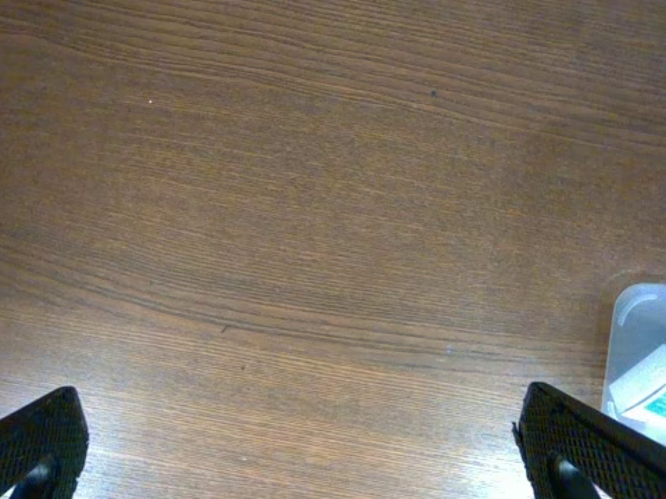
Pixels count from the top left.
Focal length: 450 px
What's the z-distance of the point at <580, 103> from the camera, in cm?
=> 30.4 cm or so.
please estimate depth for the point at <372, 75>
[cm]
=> Estimated at 29.7 cm.
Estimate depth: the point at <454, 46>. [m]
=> The camera is 0.297 m from the point at <454, 46>.
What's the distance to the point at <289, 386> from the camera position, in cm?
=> The point at <289, 386> sits about 31.3 cm away.
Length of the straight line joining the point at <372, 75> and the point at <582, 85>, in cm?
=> I'd say 13.8 cm.
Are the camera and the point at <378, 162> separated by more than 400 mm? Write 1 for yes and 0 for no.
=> 0
